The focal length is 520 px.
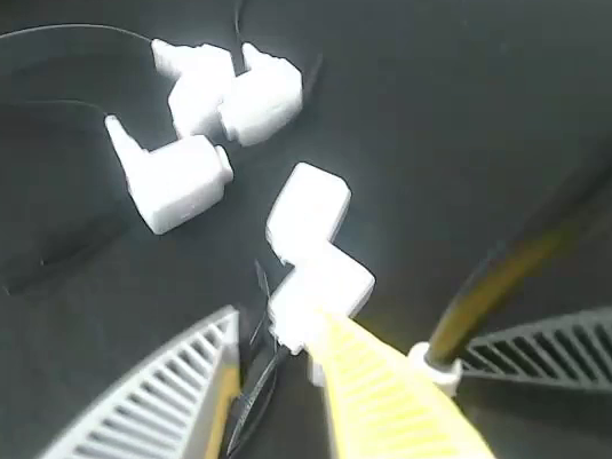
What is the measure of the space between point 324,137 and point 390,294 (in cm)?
11.5

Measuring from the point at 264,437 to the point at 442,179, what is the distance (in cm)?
18.7

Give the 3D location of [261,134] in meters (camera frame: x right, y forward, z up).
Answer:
(-0.028, 0.328, 0.060)

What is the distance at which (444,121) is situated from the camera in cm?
35.6

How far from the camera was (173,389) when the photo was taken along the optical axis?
0.310 feet

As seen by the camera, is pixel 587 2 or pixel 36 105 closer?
pixel 36 105

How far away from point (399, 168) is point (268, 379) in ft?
0.511

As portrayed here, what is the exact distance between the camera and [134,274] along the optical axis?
27.4 cm

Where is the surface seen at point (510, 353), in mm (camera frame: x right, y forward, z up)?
(48, 125, -29)

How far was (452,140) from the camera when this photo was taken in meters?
0.347

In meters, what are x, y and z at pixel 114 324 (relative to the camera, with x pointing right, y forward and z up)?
(-0.097, 0.259, -0.048)

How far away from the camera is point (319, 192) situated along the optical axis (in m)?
0.290

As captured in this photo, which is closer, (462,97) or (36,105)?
(36,105)

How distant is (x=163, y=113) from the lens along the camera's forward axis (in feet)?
1.103

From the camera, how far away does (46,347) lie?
0.816ft

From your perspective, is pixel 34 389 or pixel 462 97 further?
pixel 462 97

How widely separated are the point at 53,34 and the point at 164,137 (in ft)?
0.422

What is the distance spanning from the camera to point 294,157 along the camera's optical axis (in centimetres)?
32.7

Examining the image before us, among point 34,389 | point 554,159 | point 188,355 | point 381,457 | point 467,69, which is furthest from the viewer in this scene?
point 467,69

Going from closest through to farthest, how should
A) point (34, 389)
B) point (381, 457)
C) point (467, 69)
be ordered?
1. point (381, 457)
2. point (34, 389)
3. point (467, 69)

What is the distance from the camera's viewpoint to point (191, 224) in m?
0.294

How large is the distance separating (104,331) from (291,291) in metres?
0.096
